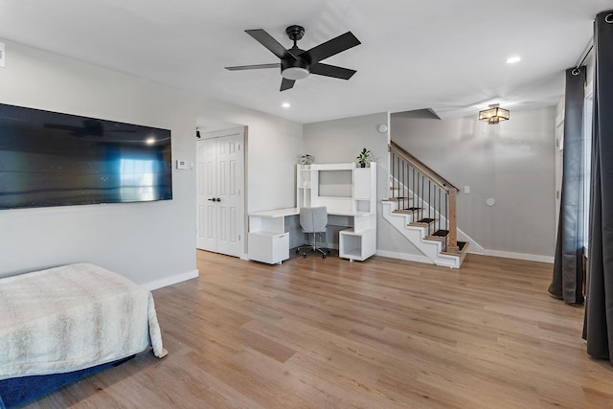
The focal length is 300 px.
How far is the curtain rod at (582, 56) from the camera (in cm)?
277.1
